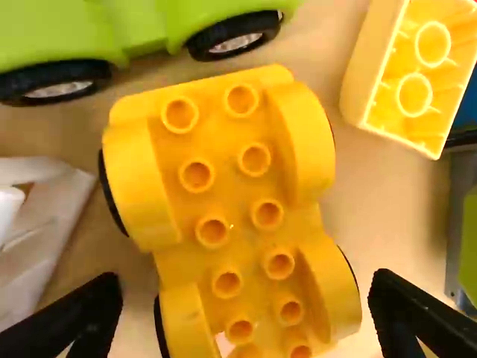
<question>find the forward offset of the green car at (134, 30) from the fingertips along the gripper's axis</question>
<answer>0.3 inches</answer>
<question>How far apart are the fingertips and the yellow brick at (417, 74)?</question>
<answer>3.5 inches</answer>
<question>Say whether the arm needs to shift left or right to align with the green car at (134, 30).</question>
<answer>left</answer>
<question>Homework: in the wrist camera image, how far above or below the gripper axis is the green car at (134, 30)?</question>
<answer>up by 2.9 inches</answer>
